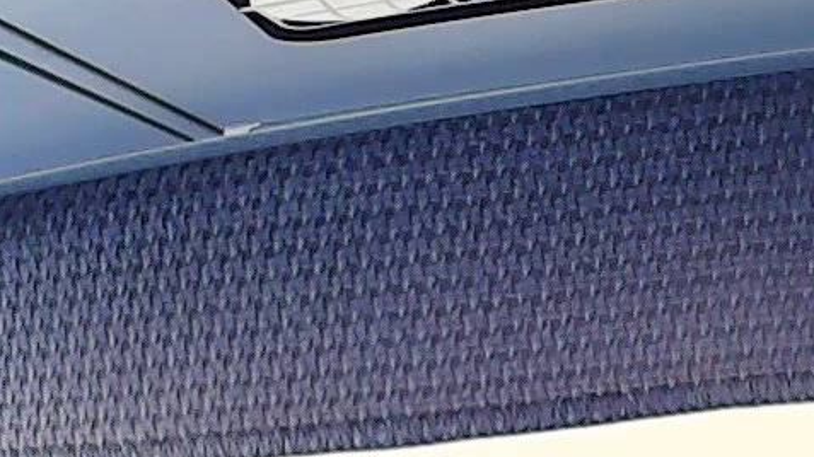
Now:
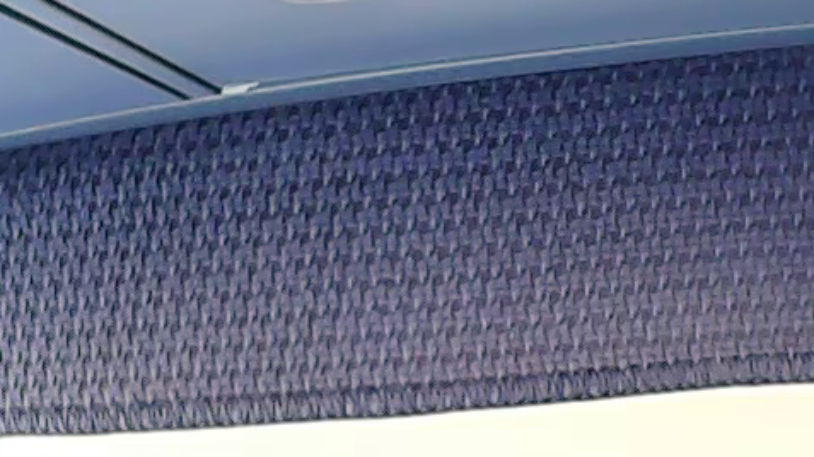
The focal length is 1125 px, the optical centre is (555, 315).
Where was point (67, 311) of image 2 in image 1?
[77, 351]
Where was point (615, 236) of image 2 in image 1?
[613, 263]
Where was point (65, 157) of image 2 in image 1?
[72, 200]
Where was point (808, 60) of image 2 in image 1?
[797, 85]
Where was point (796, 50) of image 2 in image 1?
[784, 75]
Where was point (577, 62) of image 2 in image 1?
[571, 93]
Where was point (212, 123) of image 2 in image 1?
[215, 164]
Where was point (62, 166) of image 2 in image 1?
[69, 209]
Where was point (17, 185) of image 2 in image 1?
[25, 228]
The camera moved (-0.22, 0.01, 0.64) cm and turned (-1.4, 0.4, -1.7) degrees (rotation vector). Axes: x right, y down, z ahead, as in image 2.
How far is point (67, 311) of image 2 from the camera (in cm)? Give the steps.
Match in image 1: (77, 351)
Lens distortion: too large to triangulate
Depth by eye ~ 37.6 cm
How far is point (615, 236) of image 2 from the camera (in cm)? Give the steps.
Match in image 1: (613, 263)
Lens distortion: small
With the camera's turn undone = (613, 263) rotated by (1.4, -0.4, 1.7) degrees = (607, 237)
Shift in x = 607 - 615 = -8 px, too small to triangulate
Depth by eye ~ 36.5 cm
